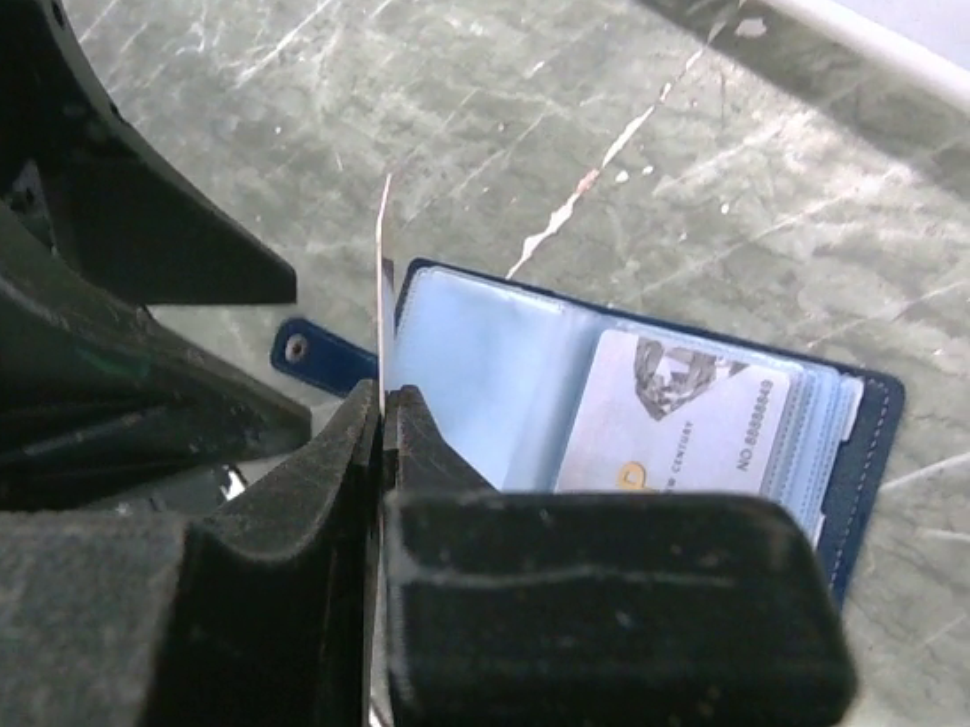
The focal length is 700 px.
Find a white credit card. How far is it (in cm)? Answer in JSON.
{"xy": [672, 417], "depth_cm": 19.7}
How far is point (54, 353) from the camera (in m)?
0.151
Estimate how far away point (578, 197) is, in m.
0.243
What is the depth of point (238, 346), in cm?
32.3
